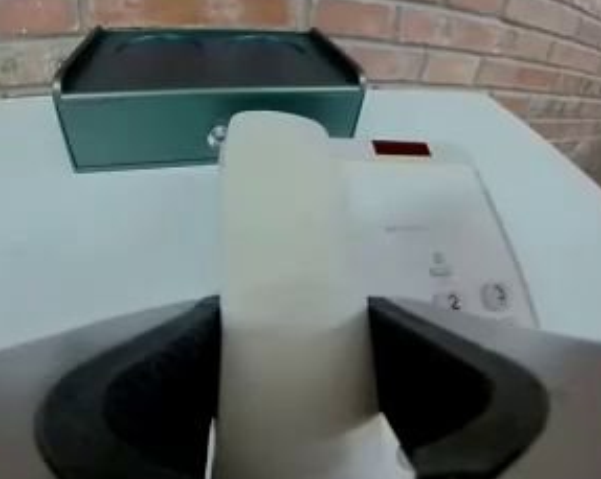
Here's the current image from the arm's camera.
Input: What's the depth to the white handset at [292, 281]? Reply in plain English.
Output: Looks like 4.3 inches.
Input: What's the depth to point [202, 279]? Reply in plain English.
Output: Looks like 7.9 inches.
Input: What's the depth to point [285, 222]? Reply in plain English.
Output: Looks like 4.4 inches.
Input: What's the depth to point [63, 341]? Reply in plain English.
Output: Looks like 2.8 inches.
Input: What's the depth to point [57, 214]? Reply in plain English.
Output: Looks like 8.1 inches.
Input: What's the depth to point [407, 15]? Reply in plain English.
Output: Looks like 12.6 inches.
